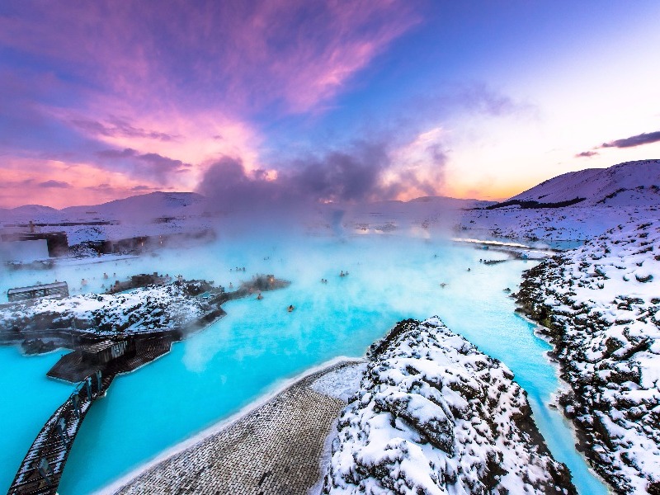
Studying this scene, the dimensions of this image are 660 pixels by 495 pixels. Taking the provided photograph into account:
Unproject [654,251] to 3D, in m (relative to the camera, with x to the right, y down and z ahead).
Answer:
(27.44, 0.31, 23.66)

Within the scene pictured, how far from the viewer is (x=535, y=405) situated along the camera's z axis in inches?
502

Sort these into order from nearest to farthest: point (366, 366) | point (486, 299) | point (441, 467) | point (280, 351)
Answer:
point (441, 467) → point (366, 366) → point (280, 351) → point (486, 299)

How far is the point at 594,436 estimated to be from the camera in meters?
10.8

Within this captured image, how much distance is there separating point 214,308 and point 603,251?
38931 millimetres

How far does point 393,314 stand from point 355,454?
16.1 m

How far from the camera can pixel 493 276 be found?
34812 mm

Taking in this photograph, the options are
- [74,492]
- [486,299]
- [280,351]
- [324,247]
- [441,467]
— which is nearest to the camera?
[441,467]

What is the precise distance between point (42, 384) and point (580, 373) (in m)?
28.1

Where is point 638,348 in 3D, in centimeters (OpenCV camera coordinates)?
(1456, 476, 1319)

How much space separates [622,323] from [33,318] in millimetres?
38351

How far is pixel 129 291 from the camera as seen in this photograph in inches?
1080

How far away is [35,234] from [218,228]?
35.4 metres

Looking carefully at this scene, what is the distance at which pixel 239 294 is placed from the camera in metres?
29.2

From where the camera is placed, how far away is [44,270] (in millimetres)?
37375

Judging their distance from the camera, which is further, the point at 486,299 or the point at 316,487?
the point at 486,299

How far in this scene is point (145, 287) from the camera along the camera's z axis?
1083 inches

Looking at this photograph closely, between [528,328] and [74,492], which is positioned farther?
[528,328]

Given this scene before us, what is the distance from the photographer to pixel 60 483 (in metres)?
9.73

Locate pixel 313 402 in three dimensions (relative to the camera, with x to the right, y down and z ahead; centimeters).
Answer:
(-73, 697, 1262)

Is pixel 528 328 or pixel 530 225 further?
pixel 530 225

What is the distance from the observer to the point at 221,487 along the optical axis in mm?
8641

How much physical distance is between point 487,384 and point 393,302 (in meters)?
14.8
